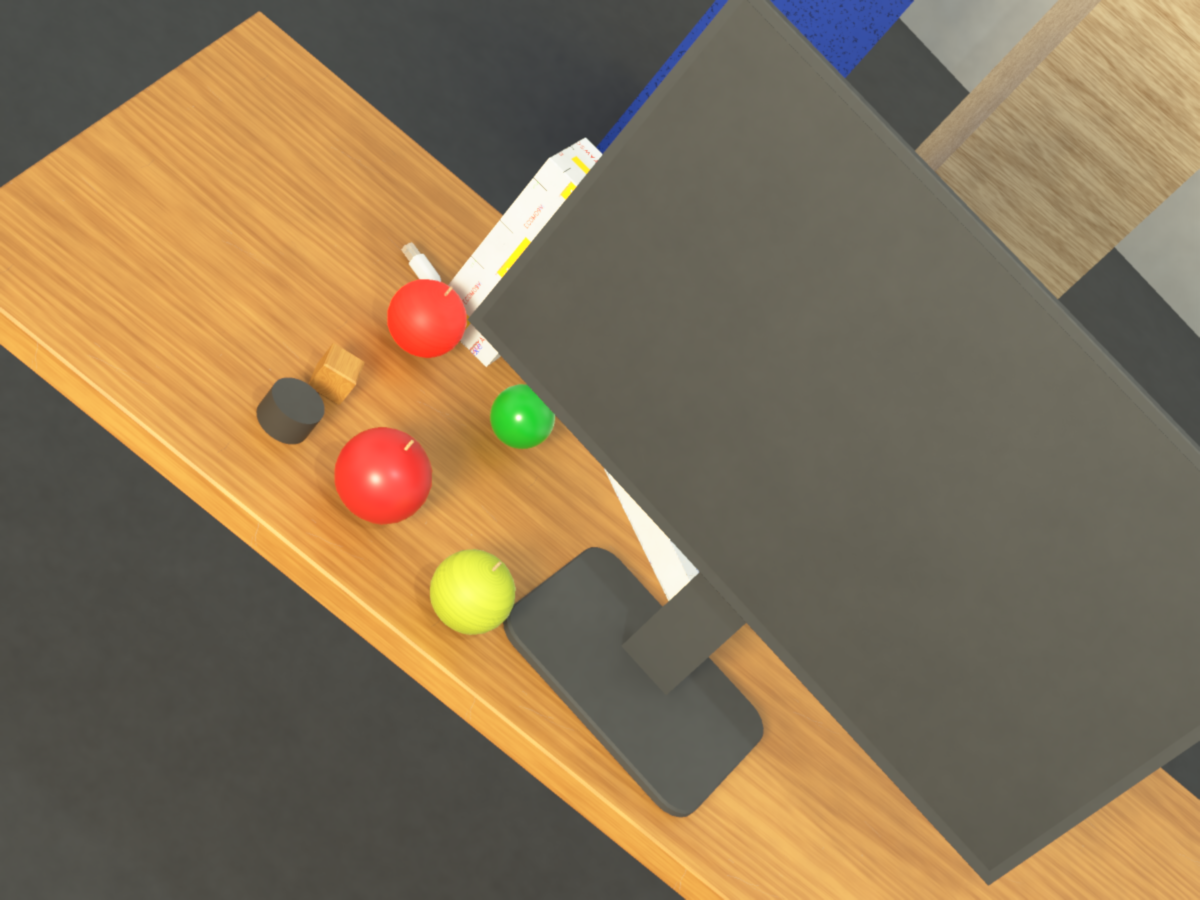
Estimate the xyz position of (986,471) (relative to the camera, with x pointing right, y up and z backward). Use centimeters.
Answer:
(27.6, -1.5, -140.8)

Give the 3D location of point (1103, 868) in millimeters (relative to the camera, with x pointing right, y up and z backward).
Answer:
(473, -393, -1855)

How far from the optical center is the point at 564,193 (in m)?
1.673

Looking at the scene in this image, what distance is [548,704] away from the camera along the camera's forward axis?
5.126ft

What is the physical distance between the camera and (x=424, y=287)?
1.700 metres

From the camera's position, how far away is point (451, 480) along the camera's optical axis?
166.0cm

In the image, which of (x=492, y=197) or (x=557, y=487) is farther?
(x=492, y=197)

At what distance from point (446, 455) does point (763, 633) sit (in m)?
0.319

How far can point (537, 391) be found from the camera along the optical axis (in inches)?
62.22

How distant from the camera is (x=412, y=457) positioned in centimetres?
153.9

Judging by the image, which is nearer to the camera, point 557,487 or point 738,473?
point 738,473

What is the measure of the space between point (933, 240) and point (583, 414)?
335 millimetres

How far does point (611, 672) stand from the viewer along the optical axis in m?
1.613

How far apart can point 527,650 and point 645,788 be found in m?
0.143

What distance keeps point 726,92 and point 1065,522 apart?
388 millimetres

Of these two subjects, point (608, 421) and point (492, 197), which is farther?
point (492, 197)

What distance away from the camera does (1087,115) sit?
341.0 cm
